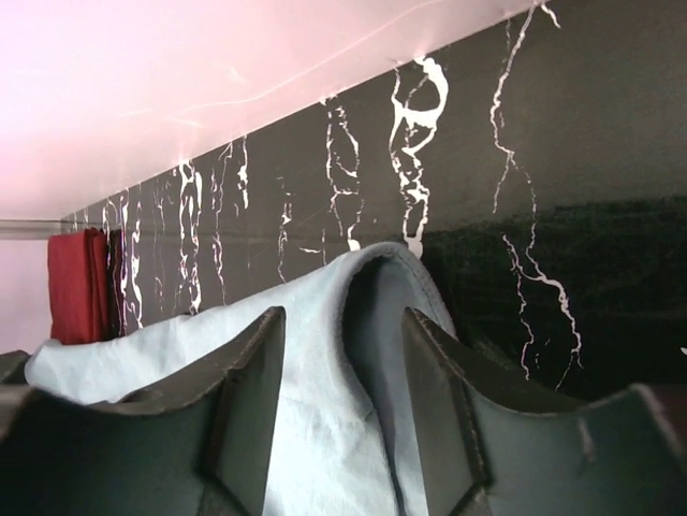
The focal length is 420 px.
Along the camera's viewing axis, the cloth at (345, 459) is 16.5 cm out.
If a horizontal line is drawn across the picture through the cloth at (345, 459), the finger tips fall above it.
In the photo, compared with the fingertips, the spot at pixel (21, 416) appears lower.
